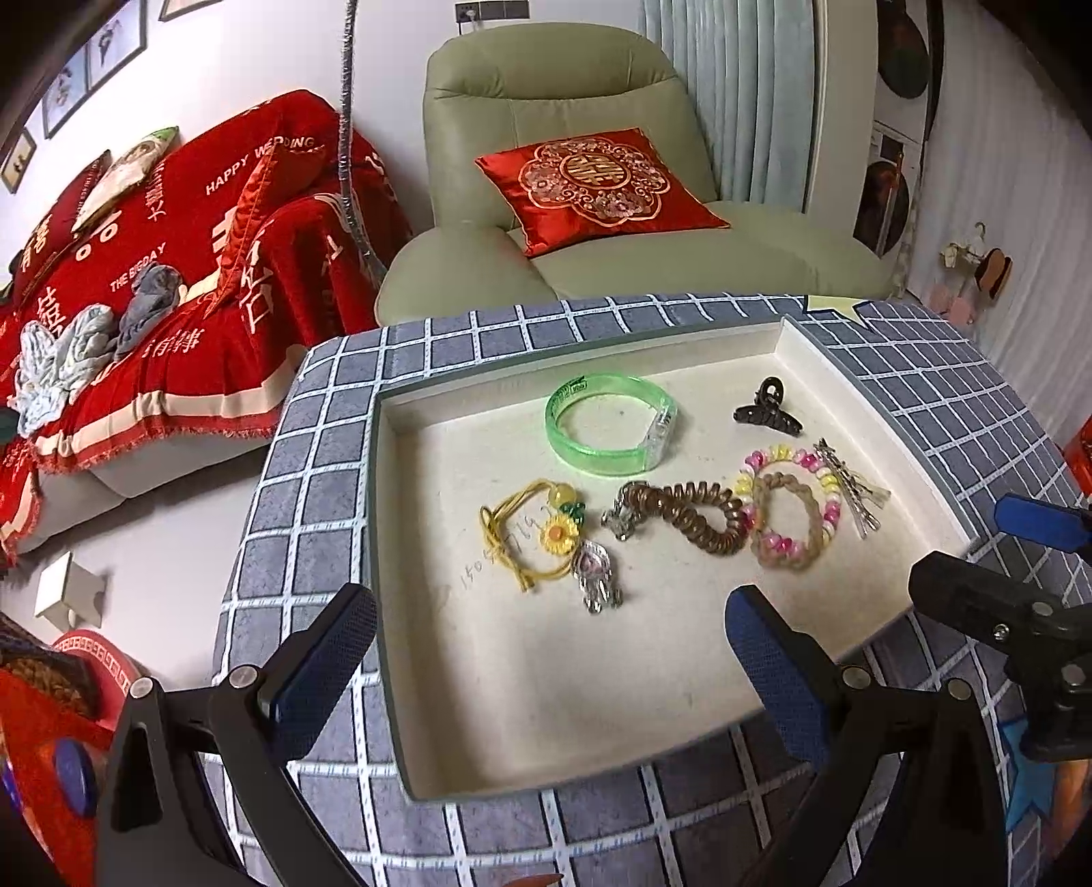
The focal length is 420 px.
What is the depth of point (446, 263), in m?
0.567
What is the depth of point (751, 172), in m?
0.870
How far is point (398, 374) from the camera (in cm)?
29.8
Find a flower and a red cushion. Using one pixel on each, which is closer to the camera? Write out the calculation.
Flower: pixel (559, 537), depth ≈ 18.7 cm
Red cushion: pixel (574, 189), depth ≈ 68.1 cm
Compare the depths: 18.7 < 68.1
Closer to the camera: flower
